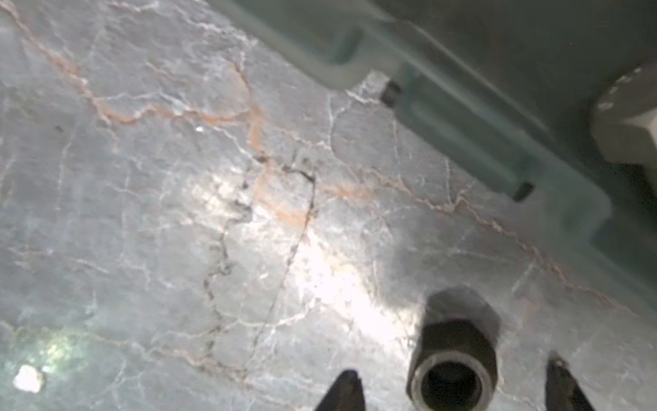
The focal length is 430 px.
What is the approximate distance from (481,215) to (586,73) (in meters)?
0.040

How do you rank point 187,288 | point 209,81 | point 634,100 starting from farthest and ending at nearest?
point 187,288 → point 209,81 → point 634,100

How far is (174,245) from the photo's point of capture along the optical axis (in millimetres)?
128

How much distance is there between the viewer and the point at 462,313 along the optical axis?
112 mm

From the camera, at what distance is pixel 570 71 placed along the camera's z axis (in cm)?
8.4

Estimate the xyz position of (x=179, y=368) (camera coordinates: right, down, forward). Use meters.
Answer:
(-0.039, 0.041, 0.141)

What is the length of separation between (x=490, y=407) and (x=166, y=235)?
3.83 inches

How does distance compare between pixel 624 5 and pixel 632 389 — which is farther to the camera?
pixel 632 389

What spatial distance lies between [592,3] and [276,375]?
4.78 inches

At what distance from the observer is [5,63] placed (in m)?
0.124

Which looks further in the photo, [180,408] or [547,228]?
[180,408]

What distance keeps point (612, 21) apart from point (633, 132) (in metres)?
0.028

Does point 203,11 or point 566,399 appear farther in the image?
point 203,11

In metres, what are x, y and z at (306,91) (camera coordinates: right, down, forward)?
(-0.004, -0.026, 0.105)

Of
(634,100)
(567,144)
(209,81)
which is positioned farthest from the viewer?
(209,81)

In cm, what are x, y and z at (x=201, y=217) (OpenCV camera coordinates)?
(-3.0, 0.2, 12.3)

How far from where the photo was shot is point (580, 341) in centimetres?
10.5

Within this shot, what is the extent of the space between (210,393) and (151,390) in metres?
0.017

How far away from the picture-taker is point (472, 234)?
105 millimetres

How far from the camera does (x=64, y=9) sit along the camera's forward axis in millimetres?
115

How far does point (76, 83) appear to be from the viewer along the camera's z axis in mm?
121

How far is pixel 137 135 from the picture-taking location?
12.1 cm

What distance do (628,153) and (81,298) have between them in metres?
0.143
